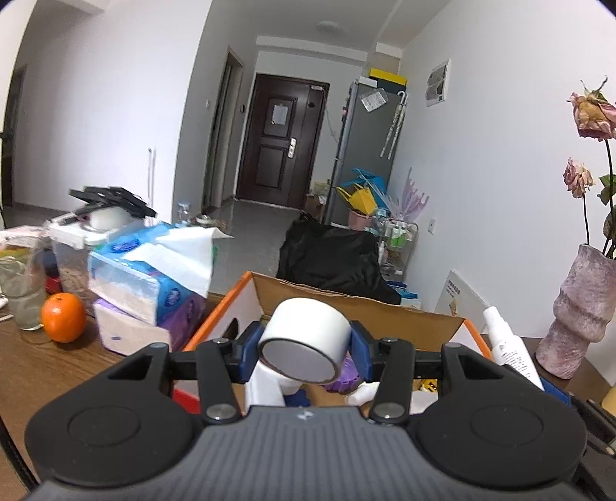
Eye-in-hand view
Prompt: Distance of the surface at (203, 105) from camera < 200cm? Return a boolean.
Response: false

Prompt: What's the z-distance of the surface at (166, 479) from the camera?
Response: Maybe 3cm.

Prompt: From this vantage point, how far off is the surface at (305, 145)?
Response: It's about 420cm away.

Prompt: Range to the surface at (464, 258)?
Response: Close to 124cm.

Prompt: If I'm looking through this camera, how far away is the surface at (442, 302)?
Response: Close to 134cm.

